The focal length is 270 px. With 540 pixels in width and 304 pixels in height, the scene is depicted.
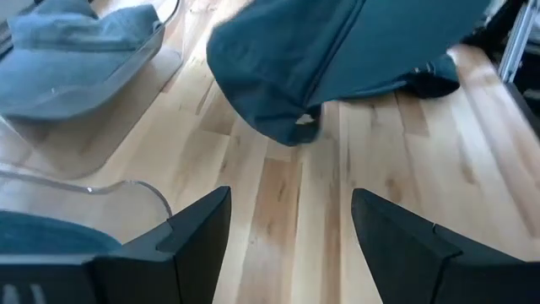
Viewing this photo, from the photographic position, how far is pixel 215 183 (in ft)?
0.918

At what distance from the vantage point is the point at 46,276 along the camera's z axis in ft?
0.113

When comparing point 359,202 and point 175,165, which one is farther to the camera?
point 175,165

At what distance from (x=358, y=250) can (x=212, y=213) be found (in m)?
0.222

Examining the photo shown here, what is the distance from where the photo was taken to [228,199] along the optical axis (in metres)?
0.097

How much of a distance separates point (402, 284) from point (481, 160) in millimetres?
387

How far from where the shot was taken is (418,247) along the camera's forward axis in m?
0.068

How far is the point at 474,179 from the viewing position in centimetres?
34.5

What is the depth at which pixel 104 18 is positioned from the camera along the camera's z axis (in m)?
0.288

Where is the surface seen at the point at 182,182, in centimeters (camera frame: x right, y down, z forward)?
(-9.0, 2.8, 27.4)

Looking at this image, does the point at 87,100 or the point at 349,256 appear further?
the point at 349,256

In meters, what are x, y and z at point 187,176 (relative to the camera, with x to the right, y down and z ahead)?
(-0.086, 0.022, 0.279)

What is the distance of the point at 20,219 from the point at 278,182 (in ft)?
0.687

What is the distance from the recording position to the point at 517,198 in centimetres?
33.7

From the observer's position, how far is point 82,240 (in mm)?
181

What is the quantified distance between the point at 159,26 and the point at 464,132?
17.09 inches

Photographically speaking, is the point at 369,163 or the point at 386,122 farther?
the point at 386,122

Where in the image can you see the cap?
(321, 59)
